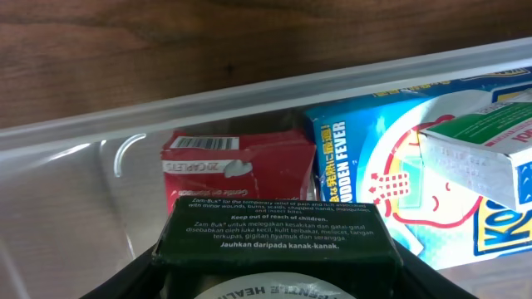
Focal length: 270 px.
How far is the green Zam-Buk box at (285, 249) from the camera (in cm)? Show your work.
True size ~ 5.9 cm
Opposite edges: (156, 246), (396, 252)
Apparent size = sqrt((396 - 156)**2 + (252 - 246)**2) = 240 px
Distance from the camera = focal length * true size / apparent size = 270 * 5.9 / 240 = 6.6 cm
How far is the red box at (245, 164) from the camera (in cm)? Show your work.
True size ~ 6.6 cm
Opposite edges: (164, 172), (312, 159)
Apparent size = sqrt((312 - 164)**2 + (172 - 159)**2) = 149 px
Distance from the camera = focal length * true size / apparent size = 270 * 6.6 / 149 = 12.0 cm
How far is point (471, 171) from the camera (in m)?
0.104
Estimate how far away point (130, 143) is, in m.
0.153
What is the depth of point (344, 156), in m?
0.133
